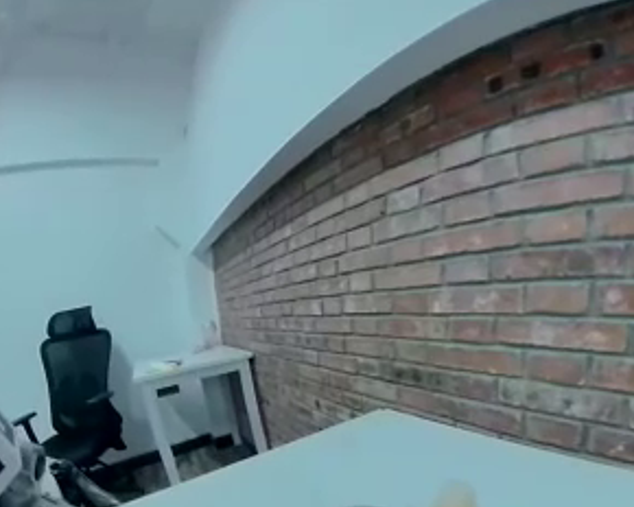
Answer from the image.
**Question:** Compare the depth of the point at <460, 99> and the point at <366, 293>; which is closer to the camera?
**Answer:** the point at <460, 99>

**Question:** Quick check: how far is the point at <517, 178> from the point at <344, 372>? A rough figure will do.
**Answer:** 734 millimetres

**Question:** How far does the camera sit from the point at <436, 442>? A rough figure will do.
**Answer:** 428 millimetres

**Question:** For the point at <210, 390> and the point at <241, 256>, whose distance to the camera is larger?
**Answer:** the point at <210, 390>

